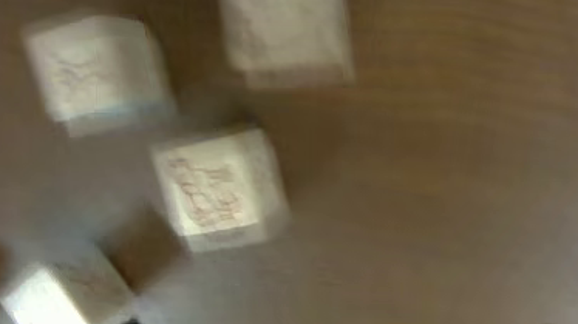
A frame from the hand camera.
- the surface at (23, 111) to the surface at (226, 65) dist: 0.10 m.
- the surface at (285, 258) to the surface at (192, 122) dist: 0.07 m.
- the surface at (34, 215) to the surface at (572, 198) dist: 0.22 m.
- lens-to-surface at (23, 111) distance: 0.23 m.
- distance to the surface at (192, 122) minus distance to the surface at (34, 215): -0.03 m.
